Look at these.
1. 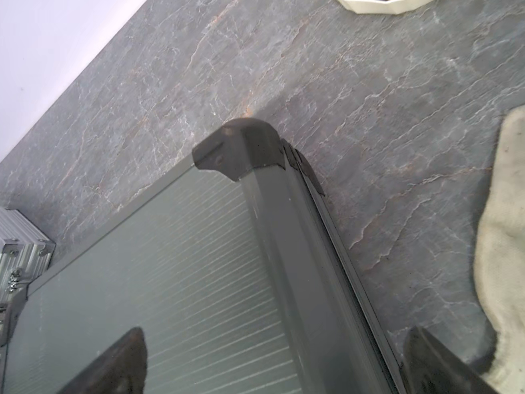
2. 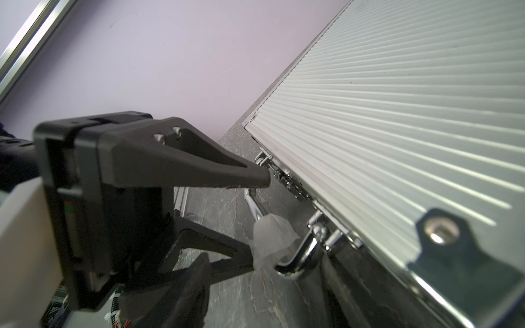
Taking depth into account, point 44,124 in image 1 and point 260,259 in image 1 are 63.3 centimetres apart.
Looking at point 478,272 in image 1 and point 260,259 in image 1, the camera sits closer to point 260,259 in image 1.
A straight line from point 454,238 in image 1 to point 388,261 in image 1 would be 4.6 centimetres long.
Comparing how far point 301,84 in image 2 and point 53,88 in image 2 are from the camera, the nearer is point 301,84 in image 2.
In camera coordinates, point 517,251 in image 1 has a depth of 15.9 centimetres.
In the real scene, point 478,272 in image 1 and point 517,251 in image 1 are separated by 2.3 centimetres, point to point.
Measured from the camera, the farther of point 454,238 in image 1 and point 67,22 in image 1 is point 67,22 in image 1.
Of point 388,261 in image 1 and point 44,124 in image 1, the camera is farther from point 44,124 in image 1.
